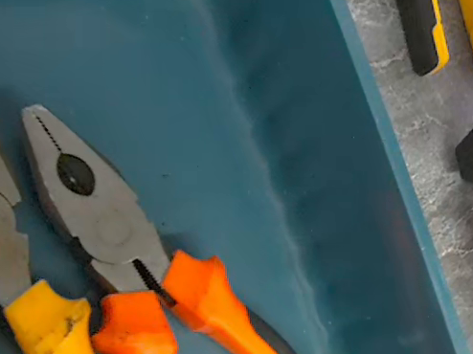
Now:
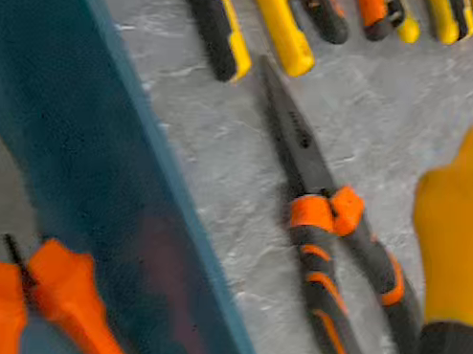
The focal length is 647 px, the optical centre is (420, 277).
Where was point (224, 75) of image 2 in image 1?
[421, 68]
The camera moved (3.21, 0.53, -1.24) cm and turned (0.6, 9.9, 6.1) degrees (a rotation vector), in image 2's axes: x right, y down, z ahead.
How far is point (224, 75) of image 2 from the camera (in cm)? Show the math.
Match in image 1: (421, 68)
Lens distortion: small, but non-square pixels can throw off triangulation
Depth: about 29.6 cm
